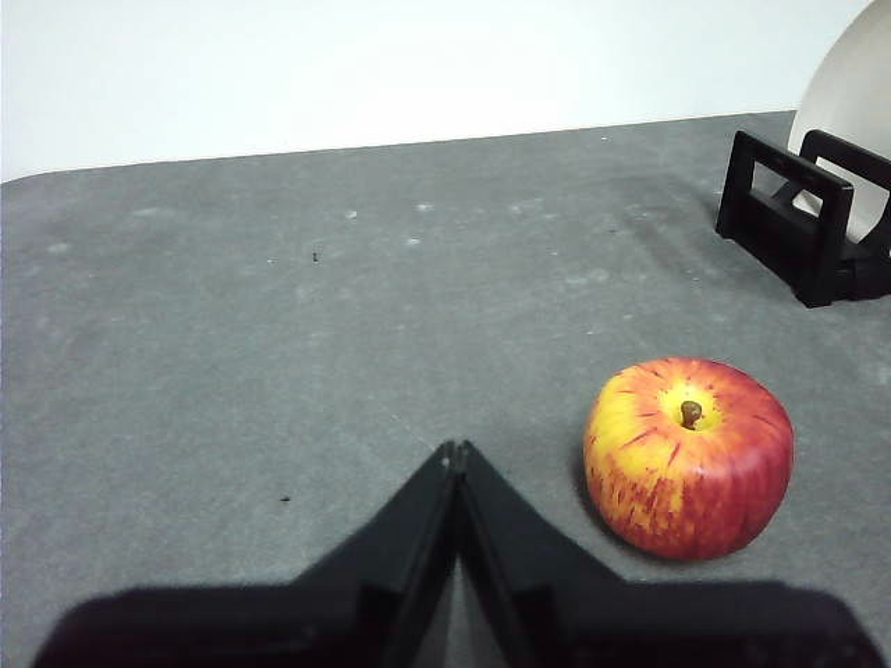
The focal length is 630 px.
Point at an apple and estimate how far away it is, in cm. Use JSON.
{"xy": [689, 457], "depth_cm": 21.1}
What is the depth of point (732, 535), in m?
0.217
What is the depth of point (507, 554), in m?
0.085
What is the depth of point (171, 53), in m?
0.628
